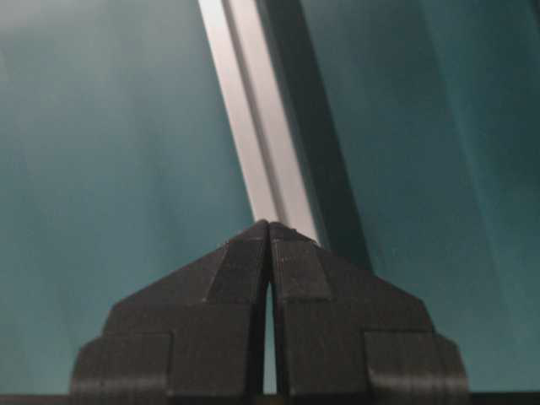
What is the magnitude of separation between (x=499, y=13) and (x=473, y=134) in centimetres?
7.0

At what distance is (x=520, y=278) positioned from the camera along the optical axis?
312 millimetres

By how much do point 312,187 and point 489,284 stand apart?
11.6 cm

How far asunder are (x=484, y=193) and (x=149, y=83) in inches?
8.56

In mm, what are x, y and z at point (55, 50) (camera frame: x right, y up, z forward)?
(-140, 106, 363)

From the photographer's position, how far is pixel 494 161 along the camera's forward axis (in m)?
0.316

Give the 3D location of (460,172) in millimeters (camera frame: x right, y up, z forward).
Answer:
(113, 22, 320)

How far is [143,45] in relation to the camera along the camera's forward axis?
354 mm

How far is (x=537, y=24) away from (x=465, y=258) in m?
0.139

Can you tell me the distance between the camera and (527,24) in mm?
311

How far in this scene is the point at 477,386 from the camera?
1.040 ft

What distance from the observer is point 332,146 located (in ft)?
1.098

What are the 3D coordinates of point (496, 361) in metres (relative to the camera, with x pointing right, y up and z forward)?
(0.132, -0.087, 0.315)

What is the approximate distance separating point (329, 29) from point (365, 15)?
23 mm

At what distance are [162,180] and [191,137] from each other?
3.4cm

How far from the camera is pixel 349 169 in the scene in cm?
33.2

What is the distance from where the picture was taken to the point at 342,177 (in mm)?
333

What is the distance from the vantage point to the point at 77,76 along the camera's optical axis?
36.1 centimetres
